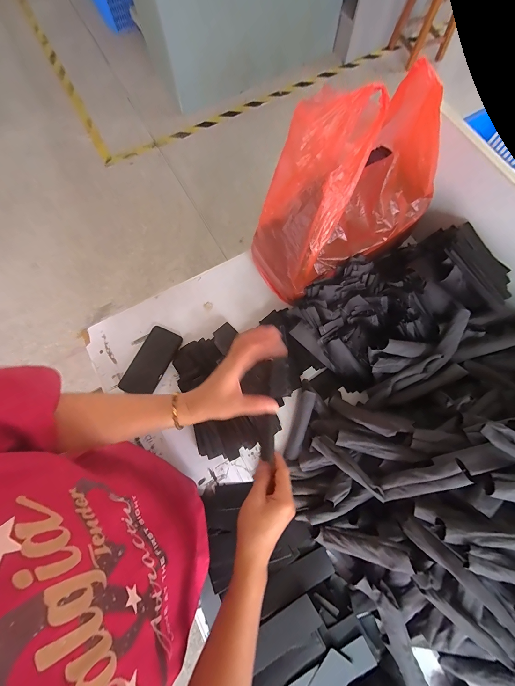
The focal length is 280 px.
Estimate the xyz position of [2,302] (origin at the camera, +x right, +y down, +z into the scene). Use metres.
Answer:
(-1.484, -0.238, 1.623)

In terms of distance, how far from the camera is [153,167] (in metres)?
1.732

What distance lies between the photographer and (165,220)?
1.630m

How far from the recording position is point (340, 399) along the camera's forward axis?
0.591m

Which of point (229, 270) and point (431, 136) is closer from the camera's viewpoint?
point (431, 136)

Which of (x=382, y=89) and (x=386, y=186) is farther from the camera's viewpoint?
(x=386, y=186)

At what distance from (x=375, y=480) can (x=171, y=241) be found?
1.584 meters

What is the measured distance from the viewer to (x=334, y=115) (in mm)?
414

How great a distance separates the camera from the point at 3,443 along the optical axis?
0.233 metres

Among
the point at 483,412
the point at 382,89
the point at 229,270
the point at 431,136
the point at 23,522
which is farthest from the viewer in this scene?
the point at 229,270

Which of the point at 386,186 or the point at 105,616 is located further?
the point at 386,186

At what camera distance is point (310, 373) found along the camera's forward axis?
0.647 m

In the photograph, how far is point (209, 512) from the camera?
56.2 centimetres

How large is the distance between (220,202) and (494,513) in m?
1.774

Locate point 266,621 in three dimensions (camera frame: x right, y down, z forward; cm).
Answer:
(1.6, 47.4, 47.5)

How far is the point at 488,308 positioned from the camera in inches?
22.29

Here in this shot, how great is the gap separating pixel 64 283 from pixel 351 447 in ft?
5.919

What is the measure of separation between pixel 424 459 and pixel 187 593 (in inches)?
16.07

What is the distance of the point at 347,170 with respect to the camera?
42.4 centimetres

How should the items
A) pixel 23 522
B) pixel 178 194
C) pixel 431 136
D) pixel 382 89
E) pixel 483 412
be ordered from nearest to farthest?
pixel 23 522, pixel 382 89, pixel 431 136, pixel 483 412, pixel 178 194

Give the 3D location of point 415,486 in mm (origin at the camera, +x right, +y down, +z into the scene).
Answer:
(255, 232, 451)

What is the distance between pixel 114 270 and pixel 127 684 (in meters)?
1.691

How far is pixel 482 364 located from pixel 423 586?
39.3 cm
